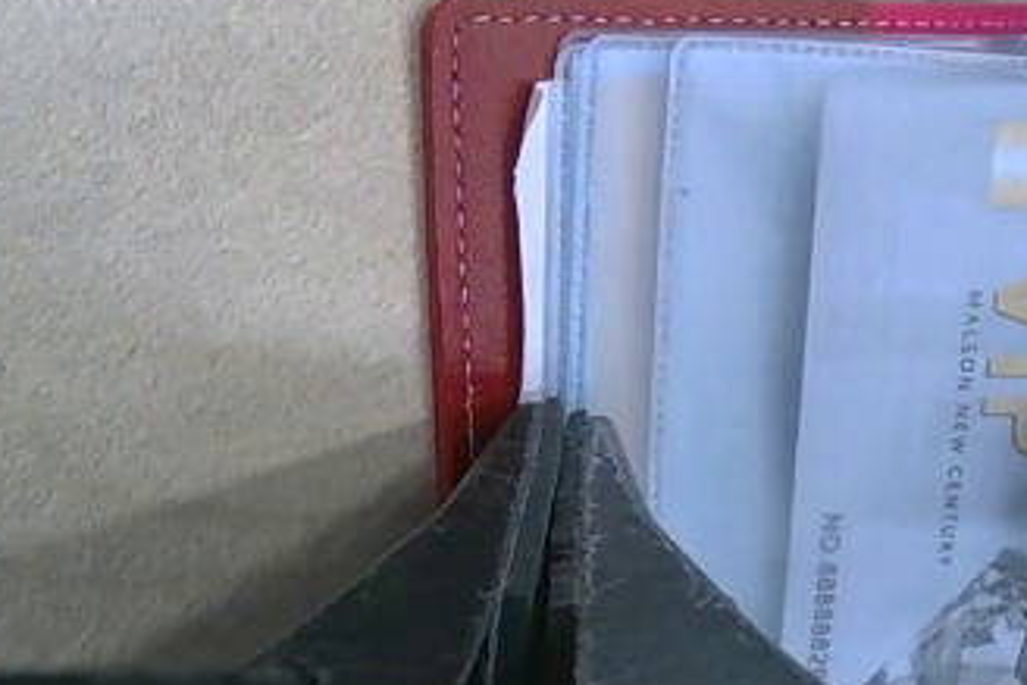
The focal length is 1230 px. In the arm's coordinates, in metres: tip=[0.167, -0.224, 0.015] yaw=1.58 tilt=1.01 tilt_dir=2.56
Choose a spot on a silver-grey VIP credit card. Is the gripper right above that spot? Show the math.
Silver-grey VIP credit card: at (984, 355)
Spot straight below the gripper: (530, 432)
Error right in the picture ≈ 0.044 m
Error up in the picture ≈ 0.009 m
Picture right, in the arm's axes = (cos(yaw), sin(yaw)) = (cos(1.58), sin(1.58)) = (-0.009, 1.000)
Picture up, in the arm's axes = (-sin(yaw), cos(yaw)) = (-1.000, -0.009)
Move = error right * picture right + error up * picture up = 0.044 * (-0.009, 1.000) + 0.009 * (-1.000, -0.009) = (-0.009, 0.044) m
Target = tip + move = (0.167, -0.224) + (-0.009, 0.044) = (0.158, -0.180) m
Distance to move = sqrt((-0.009)^2 + 0.044^2) = 0.045 m
Lined up (within 0.02 m)? 0.045 >= 0.02, so no
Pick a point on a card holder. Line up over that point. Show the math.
Card holder: at (452, 229)
Spot straight below the gripper: (530, 432)
Error right in the picture ≈ -0.013 m
Error up in the picture ≈ 0.025 m
Picture right, in the arm's axes = (cos(yaw), sin(yaw)) = (cos(1.58), sin(1.58)) = (-0.009, 1.000)
Picture up, in the arm's axes = (-sin(yaw), cos(yaw)) = (-1.000, -0.009)
Move = error right * picture right + error up * picture up = -0.013 * (-0.009, 1.000) + 0.025 * (-1.000, -0.009) = (-0.025, -0.013) m
Target = tip + move = (0.167, -0.224) + (-0.025, -0.013) = (0.142, -0.237) m
Distance to move = sqrt((-0.025)^2 + (-0.013)^2) = 0.028 m
Lined up to begin with (within 0.02 m)? 0.028 >= 0.02, so no
